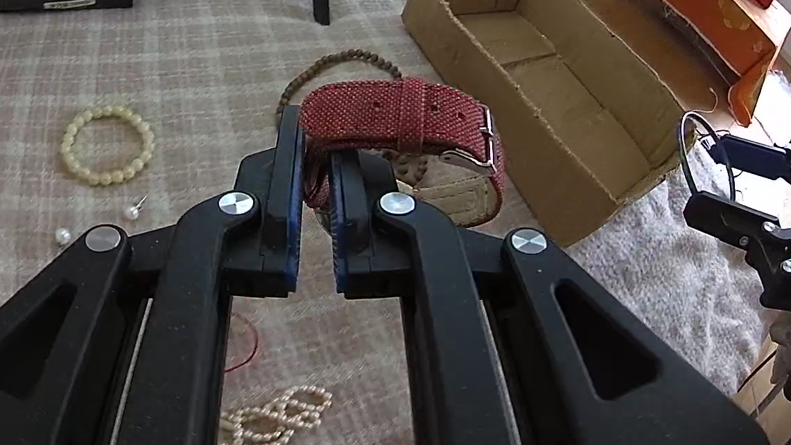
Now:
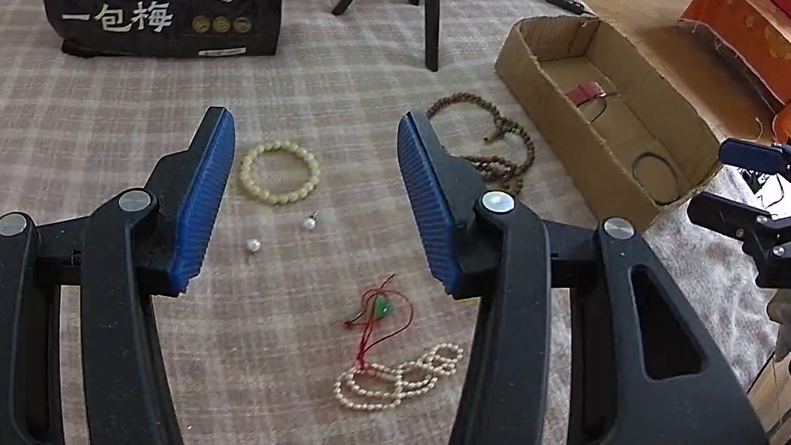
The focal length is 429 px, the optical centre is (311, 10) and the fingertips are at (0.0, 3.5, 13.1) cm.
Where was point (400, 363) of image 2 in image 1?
[240, 408]
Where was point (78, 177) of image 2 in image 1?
out of view
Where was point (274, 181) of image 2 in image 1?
[100, 156]
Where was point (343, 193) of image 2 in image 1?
[182, 174]
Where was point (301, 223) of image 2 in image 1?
[124, 211]
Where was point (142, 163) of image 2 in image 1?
out of view
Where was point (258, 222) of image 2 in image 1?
[75, 206]
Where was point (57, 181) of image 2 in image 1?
out of view
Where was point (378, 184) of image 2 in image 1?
[229, 164]
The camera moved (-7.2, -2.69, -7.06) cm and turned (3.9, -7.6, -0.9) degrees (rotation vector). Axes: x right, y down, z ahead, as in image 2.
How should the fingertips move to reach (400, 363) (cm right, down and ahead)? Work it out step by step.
Same point in image 1: (240, 408)
Lens distortion: too large to triangulate
Estimated depth ≈ 19.1 cm
Right of the camera ≈ 5.4 cm
Down from the camera ≈ 21.6 cm
From the fingertips = (right, down, depth) − fingertips = (5.4, 21.6, 19.1) − (0.0, 3.5, 13.1) = (5.4, 18.1, 6.0) cm
Between the fingers? no
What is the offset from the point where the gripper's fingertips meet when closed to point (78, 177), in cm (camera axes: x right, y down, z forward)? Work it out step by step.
Same point in image 1: out of view, so can't triangulate
Estimated depth ≈ 27.5 cm
Right of the camera ≈ -17.9 cm
Down from the camera ≈ 12.8 cm
From the fingertips = (right, down, depth) − fingertips = (-17.9, 12.8, 27.5) − (0.0, 3.5, 13.1) = (-17.9, 9.3, 14.4) cm
Between the fingers? no
